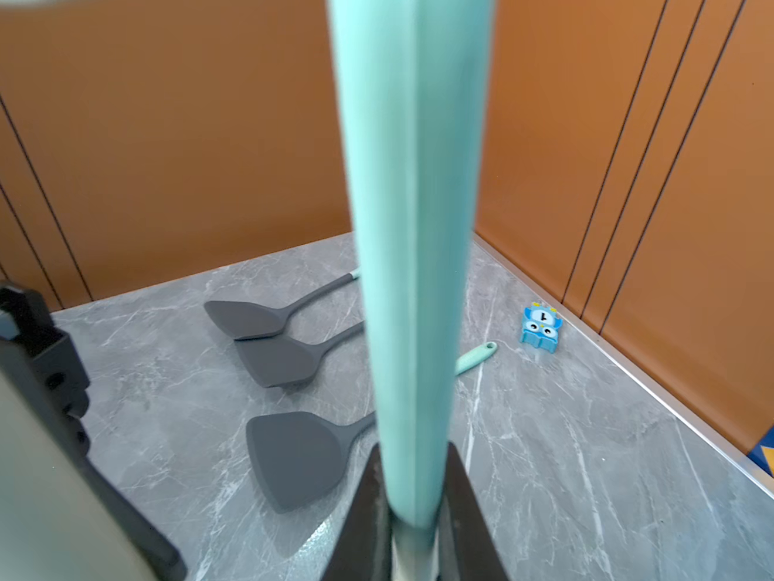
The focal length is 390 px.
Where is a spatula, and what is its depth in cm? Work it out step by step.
Pixel: (299, 447)
Edges: (309, 413), (318, 498)
Apparent size = √((318 − 309)² + (498 − 413)²) = 85 px
Actual size ≈ 8.1 cm
Distance from the camera = focal length × actual size ÷ apparent size = 390 × 8.1 ÷ 85 = 37.2 cm
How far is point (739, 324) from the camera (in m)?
0.442
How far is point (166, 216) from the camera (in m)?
0.600
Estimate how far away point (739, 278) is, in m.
0.430
